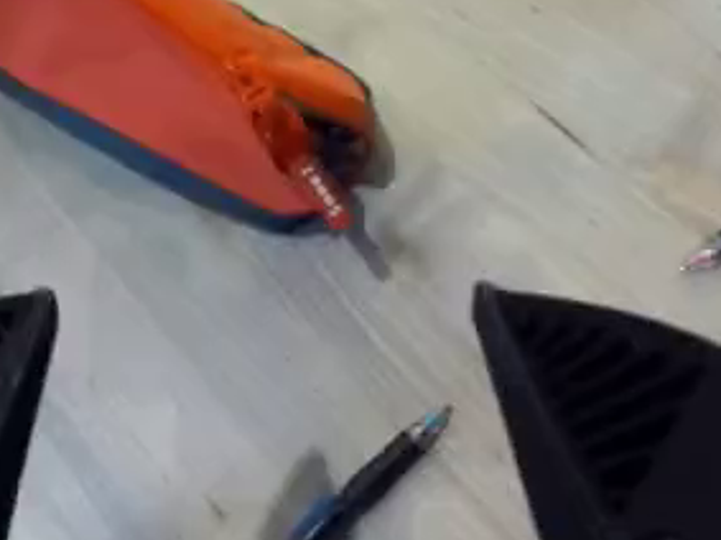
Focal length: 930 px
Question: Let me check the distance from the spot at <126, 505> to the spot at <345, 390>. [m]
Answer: Just about 0.102 metres.

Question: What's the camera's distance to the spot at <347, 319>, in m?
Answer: Close to 0.389 metres.

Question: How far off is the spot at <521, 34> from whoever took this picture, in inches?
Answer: I'd say 16.3 inches.

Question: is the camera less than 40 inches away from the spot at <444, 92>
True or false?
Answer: true

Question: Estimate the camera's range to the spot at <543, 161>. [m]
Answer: Maybe 0.395 metres.

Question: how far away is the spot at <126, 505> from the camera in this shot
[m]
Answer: Roughly 0.381 metres from the viewpoint.

